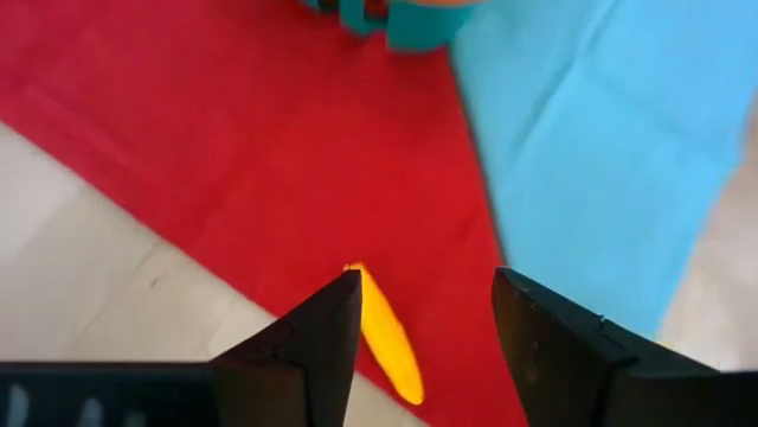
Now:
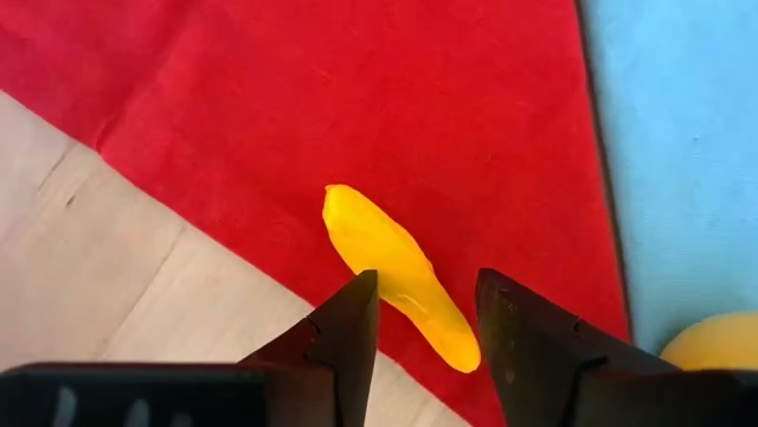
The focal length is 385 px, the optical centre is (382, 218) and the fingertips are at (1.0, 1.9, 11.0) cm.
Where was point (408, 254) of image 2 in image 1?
[389, 321]
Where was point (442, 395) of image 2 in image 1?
[411, 410]
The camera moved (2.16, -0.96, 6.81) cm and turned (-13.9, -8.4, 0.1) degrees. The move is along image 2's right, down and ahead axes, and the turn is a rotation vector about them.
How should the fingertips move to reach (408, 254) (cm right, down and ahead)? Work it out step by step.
Same point in image 1: (389, 321)
Lens distortion: small
With the camera's turn undone = (389, 321) rotated by (13.9, 8.4, -0.1) degrees = (445, 226)
Shift in x = 445 − 408 = 37 px
Pixels from centre = 445 − 382 = 63 px
Depth = (focal length × move right − pixels from centre × move ahead) ÷ shift = (385 × 2.16 − 63 × 6.81) ÷ 37 = (831.6 − 429.03) ÷ 37 = 402.57 ÷ 37 = 10.9 cm
Right of the camera = (x − centre x) × depth ÷ focal length = (408 − 382) × 10.9 ÷ 385 = 0.7 cm
Down from the camera = (y − centre y) × depth ÷ focal length = (254 − 218) × 10.9 ÷ 385 = 1.0 cm
From the fingertips = (right, down, depth) − fingertips = (0.7, 1.0, 10.9) − (1.0, 1.9, 11.0) = (-0.3, -0.9, -0.1) cm
Between the fingers? yes
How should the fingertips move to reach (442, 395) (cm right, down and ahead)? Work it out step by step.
Same point in image 1: (411, 410)
Lens distortion: small
With the camera's turn undone = (411, 410) rotated by (13.9, 8.4, -0.1) degrees = (464, 307)
Shift in y = 307 − 395 = -88 px
Pixels from centre = 307 − 218 = 89 px
Depth = (focal length × move down − pixels from centre × move ahead) ÷ shift = (385 × (-0.96) − 89 × 6.81) ÷ (-88) = (-369.6 − 606.09) ÷ (-88) = -975.69 ÷ (-88) = 11.1 cm
Right of the camera = (x − centre x) × depth ÷ focal length = (442 − 382) × 11.1 ÷ 385 = 1.7 cm
Down from the camera = (y − centre y) × depth ÷ focal length = (395 − 218) × 11.1 ÷ 385 = 5.1 cm
From the fingertips = (right, down, depth) − fingertips = (1.7, 5.1, 11.1) − (1.0, 1.9, 11.0) = (0.7, 3.2, 0.1) cm
Between the fingers? no
